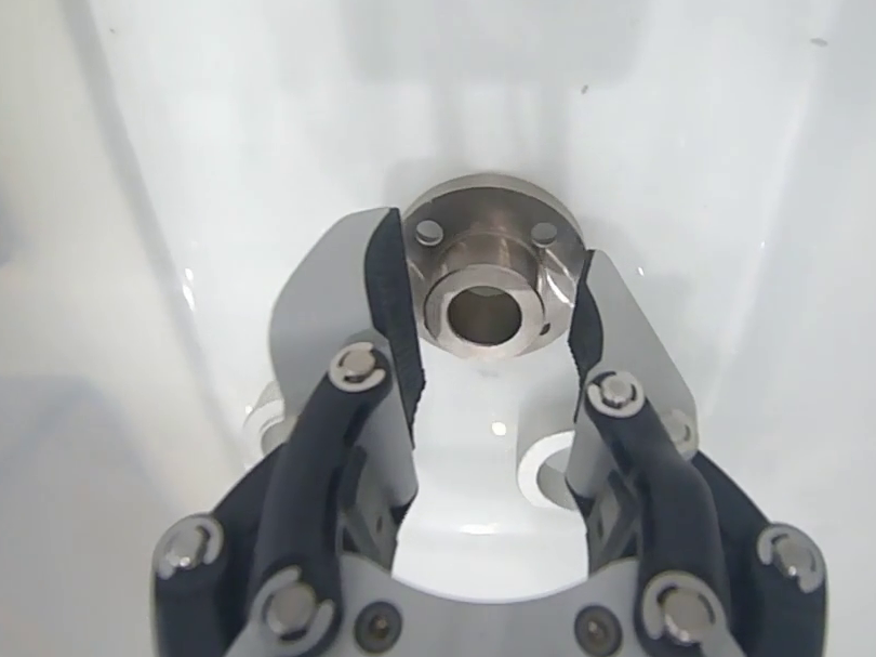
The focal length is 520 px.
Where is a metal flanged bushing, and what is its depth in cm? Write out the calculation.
Location: (498, 258)
Edge pixels: (483, 174), (512, 355)
Size in the image = sqrt((512 - 483)^2 + (355 - 174)^2) = 183 px
Real size: about 4.7 cm
Distance from the camera = focal length * real size / size in the image = 520 * 4.7 / 183 = 13.4 cm
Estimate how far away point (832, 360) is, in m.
0.16
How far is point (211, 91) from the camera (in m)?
0.13
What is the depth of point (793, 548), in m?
0.07
